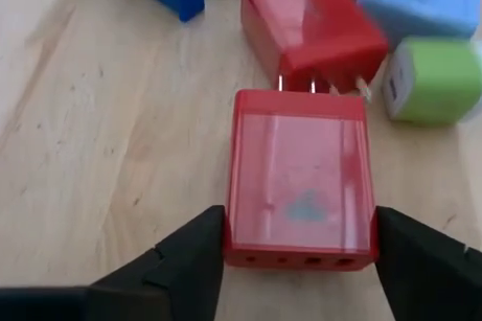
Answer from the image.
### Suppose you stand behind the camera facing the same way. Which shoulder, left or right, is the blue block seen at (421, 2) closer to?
right

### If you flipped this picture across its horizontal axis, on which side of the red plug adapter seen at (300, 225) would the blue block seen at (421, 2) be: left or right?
right

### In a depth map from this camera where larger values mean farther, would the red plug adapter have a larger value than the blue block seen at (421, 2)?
no

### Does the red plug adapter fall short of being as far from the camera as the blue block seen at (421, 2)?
yes

